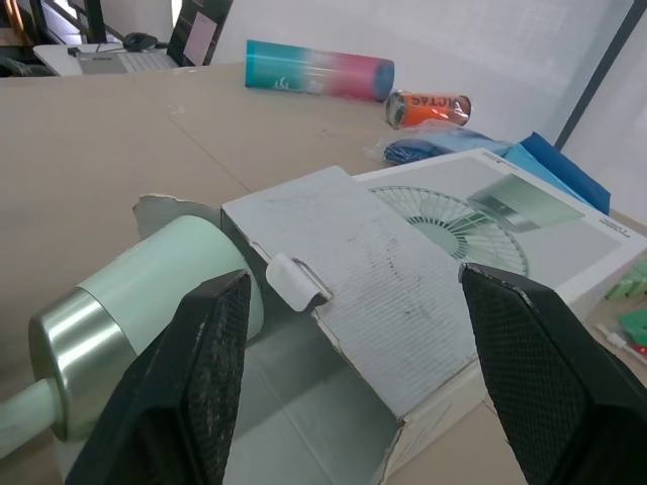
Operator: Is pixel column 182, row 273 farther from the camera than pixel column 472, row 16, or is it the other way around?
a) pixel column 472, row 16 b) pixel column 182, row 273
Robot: a
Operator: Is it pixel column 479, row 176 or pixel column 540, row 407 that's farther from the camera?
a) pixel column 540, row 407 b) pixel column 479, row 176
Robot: b
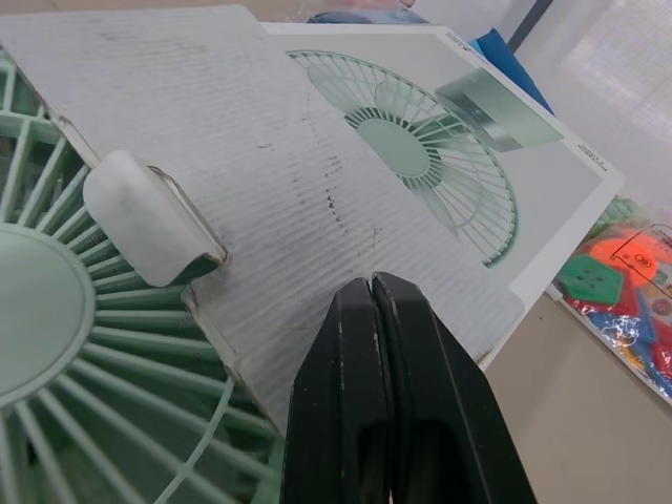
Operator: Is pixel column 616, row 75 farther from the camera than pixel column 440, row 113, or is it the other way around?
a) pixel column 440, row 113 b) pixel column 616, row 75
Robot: b
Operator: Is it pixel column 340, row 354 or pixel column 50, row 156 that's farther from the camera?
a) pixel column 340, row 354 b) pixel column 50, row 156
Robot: b
